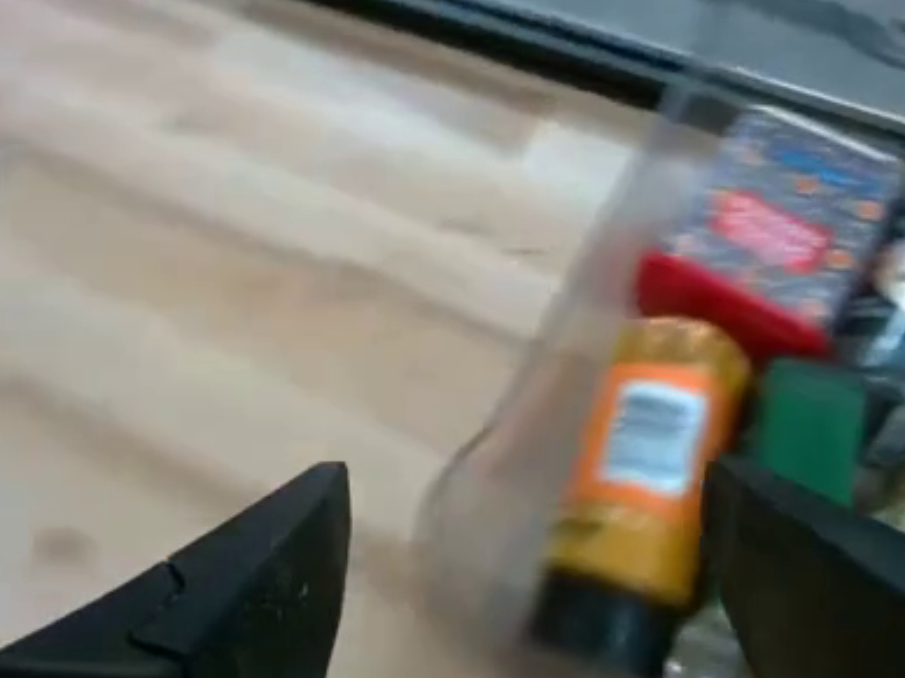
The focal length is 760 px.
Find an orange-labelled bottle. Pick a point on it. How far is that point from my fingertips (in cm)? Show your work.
Where the fingertips would meet: pixel (545, 503), depth: about 10.9 cm
Orange-labelled bottle: pixel (644, 492), depth: about 22.7 cm
Forward = object depth - fingertip depth = 22.7 - 10.9 = 11.8 cm
Right of the fingertips: about 4.1 cm
Down from the fingertips: about 1.7 cm
Total distance = sqrt(forward^2 + right^2 + down^2) = sqrt(11.8^2 + 4.1^2 + 1.7^2) = 12.6 cm
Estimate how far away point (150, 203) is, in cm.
34.5
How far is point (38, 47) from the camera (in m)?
0.388
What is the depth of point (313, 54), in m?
0.376
